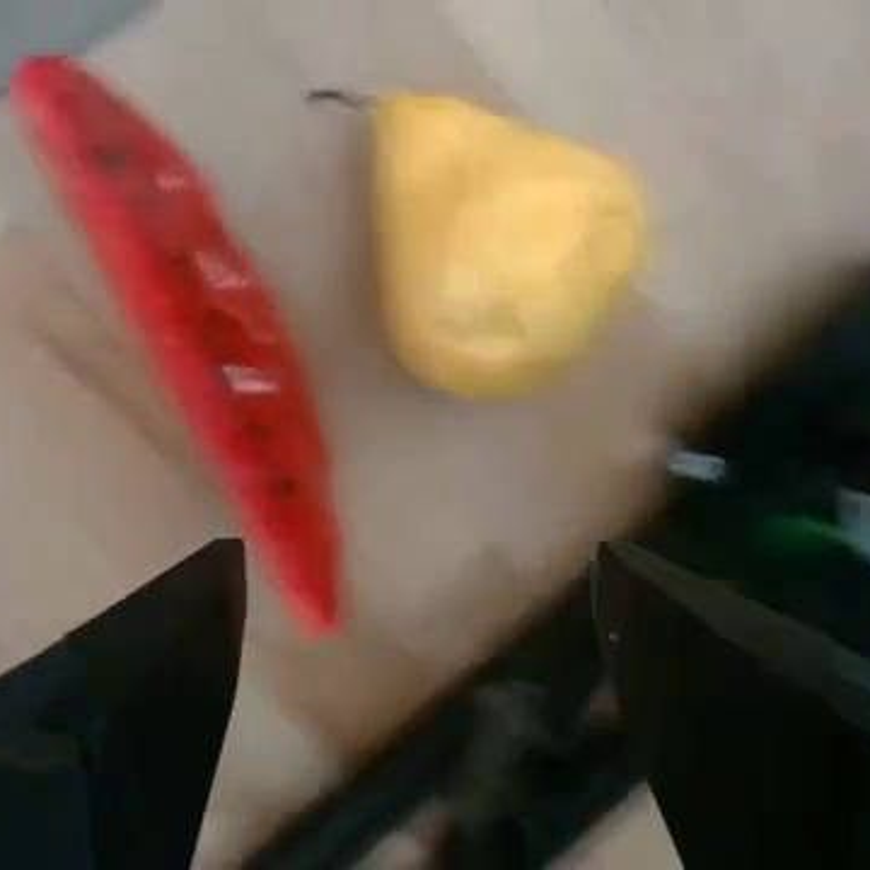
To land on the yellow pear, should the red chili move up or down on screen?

Up.

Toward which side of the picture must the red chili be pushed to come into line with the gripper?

Right.

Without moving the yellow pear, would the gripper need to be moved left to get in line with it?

Nope.

